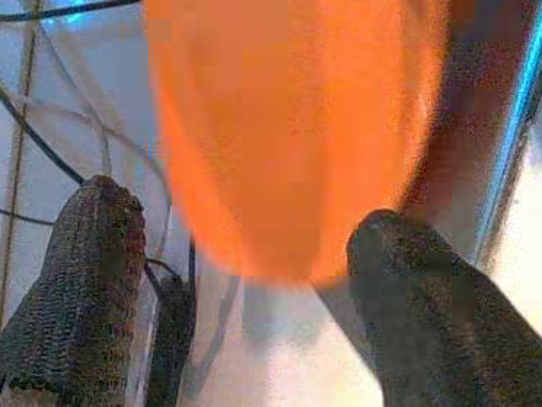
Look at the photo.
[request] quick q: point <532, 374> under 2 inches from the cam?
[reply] no
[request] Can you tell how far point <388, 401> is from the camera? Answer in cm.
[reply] 8.9 centimetres
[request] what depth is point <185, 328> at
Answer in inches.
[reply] 22.5 inches
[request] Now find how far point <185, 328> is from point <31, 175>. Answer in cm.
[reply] 22.0 centimetres
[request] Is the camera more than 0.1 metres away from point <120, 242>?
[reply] no
